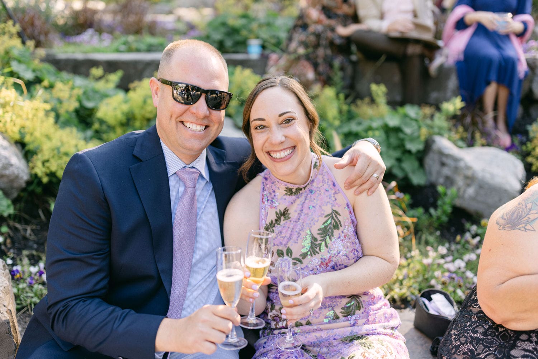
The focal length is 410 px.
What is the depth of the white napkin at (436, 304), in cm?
303.1
